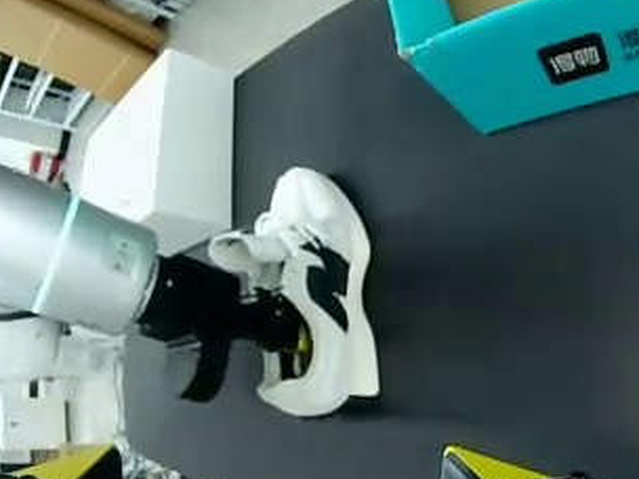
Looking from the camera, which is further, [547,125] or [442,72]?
[547,125]

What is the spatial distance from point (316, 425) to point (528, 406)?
0.26 meters

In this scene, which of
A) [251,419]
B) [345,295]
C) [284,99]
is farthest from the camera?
[284,99]

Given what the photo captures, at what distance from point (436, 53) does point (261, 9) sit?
2.37 metres

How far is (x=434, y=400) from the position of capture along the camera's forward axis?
16.05 inches

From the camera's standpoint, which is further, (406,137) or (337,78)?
(337,78)

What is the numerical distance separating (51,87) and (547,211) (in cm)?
577.2

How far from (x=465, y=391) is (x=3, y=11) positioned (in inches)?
148.39

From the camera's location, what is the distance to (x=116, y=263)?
30.0 centimetres

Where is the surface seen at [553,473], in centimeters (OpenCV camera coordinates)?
(21.1, 19.5, 31.0)

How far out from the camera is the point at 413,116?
0.50 m

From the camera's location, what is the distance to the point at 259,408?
1.862 ft

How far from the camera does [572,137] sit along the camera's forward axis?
14.37 inches

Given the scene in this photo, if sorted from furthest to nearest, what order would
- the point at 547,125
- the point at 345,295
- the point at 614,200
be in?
1. the point at 345,295
2. the point at 547,125
3. the point at 614,200

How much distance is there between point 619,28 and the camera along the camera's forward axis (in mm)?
251

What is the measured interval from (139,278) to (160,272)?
0.03 meters

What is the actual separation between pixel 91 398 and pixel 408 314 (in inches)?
129.70

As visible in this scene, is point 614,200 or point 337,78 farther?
point 337,78

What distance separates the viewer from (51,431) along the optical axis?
3.04 m

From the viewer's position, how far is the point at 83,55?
3039 mm

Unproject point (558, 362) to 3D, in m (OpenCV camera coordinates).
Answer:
(0.210, 0.099, 0.337)

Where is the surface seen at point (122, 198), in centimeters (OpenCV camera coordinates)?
(-32.1, -7.4, 68.3)

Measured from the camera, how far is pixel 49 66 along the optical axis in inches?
121.77
